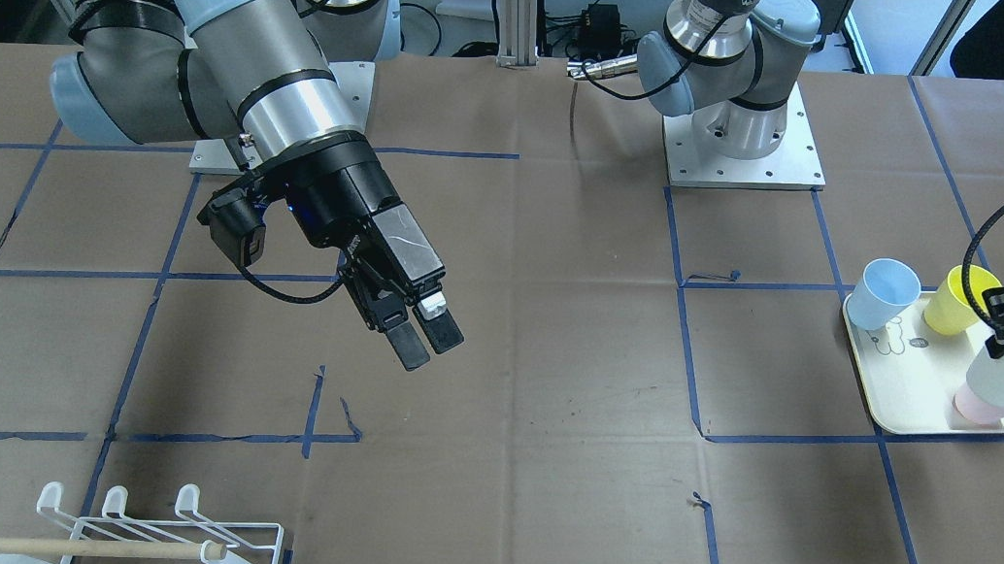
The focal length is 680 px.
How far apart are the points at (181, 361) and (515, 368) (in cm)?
43.6
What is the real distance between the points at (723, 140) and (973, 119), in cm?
47.9
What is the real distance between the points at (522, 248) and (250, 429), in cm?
44.1
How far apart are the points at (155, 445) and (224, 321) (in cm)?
18.0
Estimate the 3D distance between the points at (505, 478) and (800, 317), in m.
0.477
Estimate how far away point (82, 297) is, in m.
0.928
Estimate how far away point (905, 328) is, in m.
0.959
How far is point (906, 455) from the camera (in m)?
0.868
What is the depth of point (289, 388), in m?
0.872
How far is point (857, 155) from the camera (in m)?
1.139
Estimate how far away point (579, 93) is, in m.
1.142
